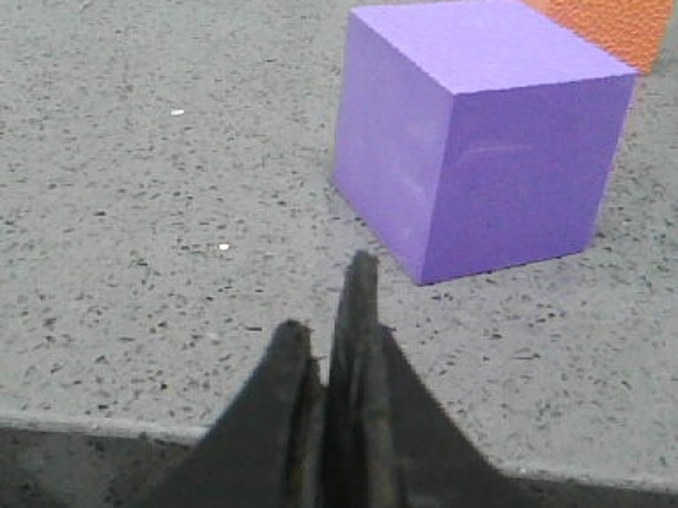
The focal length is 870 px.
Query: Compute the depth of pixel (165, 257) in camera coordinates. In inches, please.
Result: approx. 9.4 in
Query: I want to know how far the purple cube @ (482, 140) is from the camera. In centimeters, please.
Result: approx. 22.0 cm
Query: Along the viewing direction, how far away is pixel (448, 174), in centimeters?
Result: approx. 22.1 cm
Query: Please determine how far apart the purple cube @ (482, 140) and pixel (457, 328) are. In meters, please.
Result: approx. 0.049 m
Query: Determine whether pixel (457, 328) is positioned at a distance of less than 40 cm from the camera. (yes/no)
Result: yes
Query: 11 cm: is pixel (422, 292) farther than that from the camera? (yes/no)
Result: yes
